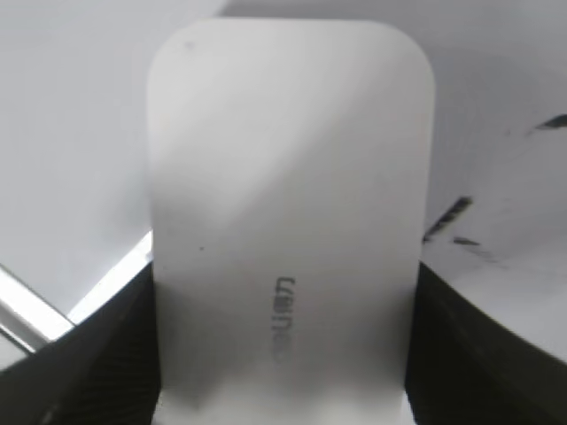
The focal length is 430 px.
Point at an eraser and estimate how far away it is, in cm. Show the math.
Pixel: (283, 178)
Endpoints: (152, 221), (423, 221)
Apparent size = 423 - 152 = 271 px
Physical size ≈ 6.0 cm
Depth = focal length × physical size / apparent size = 430 × 6.0 / 271 = 9.5 cm
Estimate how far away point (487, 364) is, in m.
0.07
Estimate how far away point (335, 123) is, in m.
0.09
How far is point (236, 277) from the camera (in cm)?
9.8
